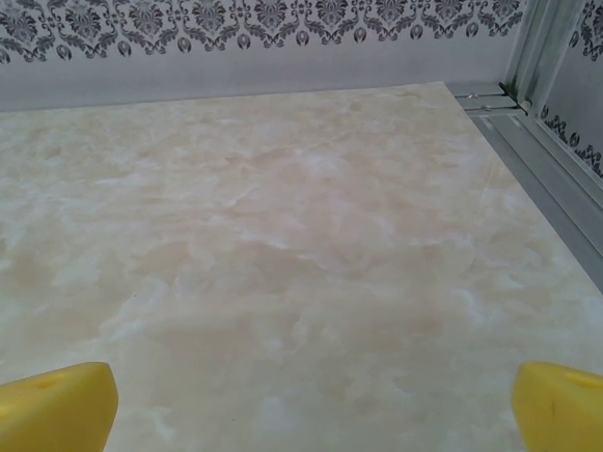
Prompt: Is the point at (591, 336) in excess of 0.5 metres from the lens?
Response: no

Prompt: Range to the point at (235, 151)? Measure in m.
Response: ~0.333 metres

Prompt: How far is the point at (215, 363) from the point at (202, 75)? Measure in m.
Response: ~0.334 metres

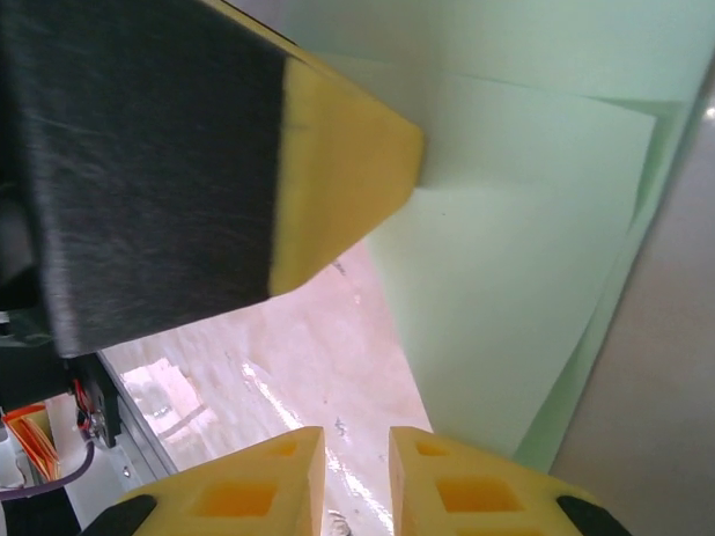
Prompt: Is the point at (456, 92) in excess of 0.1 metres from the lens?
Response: no

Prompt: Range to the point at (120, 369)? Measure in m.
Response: ~0.312 metres

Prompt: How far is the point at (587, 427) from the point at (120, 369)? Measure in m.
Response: ~0.312 metres

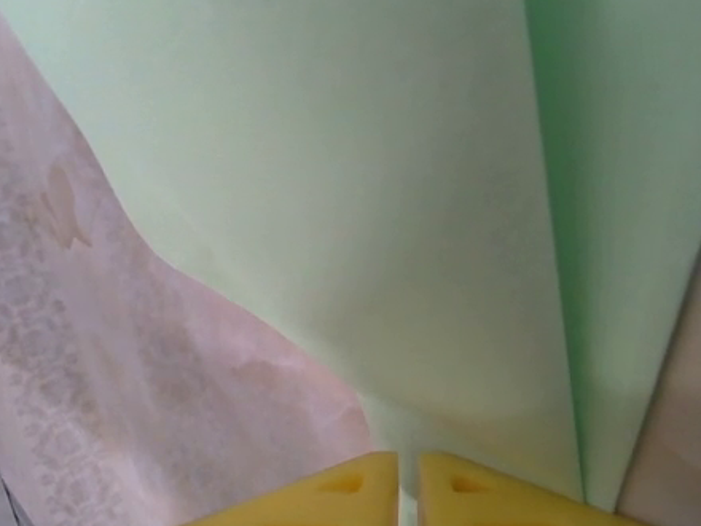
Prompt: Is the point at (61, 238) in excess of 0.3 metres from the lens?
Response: no

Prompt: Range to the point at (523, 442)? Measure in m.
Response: ~0.080 metres

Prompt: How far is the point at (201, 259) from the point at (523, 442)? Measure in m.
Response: ~0.080 metres

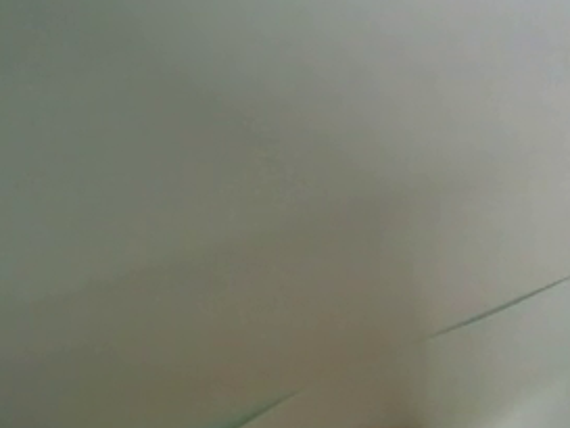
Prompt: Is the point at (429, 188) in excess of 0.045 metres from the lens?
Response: yes

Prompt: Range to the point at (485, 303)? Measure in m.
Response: ~0.089 metres

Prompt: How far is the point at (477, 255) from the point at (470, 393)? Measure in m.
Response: ~0.018 metres

